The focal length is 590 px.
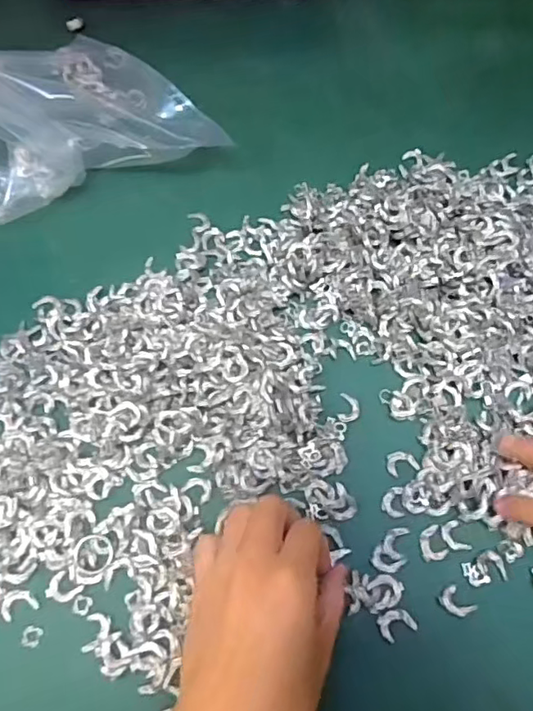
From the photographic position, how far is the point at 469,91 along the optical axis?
0.483 metres

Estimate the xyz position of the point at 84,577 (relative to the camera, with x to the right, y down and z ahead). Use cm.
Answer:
(-10.0, 12.3, 34.9)

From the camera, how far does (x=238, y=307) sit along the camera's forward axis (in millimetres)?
398

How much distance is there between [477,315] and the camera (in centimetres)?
37.9

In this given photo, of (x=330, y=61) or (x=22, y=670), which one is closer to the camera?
(x=22, y=670)

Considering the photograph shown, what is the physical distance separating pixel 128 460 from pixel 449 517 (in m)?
0.195

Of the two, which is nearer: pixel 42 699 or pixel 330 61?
pixel 42 699

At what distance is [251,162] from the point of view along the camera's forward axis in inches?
18.85

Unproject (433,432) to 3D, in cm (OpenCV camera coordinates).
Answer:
(10.4, 4.7, 36.1)

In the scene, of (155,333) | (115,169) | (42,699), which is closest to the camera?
(42,699)

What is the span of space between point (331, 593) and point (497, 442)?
0.132 metres

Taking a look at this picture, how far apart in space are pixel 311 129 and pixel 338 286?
167mm

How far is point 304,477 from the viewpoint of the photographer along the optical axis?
357mm

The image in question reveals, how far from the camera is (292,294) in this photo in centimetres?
40.8

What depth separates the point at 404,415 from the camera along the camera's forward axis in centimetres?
36.9

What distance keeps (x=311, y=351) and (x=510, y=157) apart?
0.234 meters

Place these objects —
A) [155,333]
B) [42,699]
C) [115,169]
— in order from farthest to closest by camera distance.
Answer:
[115,169]
[155,333]
[42,699]

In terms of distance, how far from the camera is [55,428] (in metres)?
0.386

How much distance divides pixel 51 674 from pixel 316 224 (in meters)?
0.315

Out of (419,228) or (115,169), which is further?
(115,169)

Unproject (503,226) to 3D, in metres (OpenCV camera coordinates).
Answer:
(0.167, -0.091, 0.399)

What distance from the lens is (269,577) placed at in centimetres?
27.6

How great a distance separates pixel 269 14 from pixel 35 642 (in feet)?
1.753
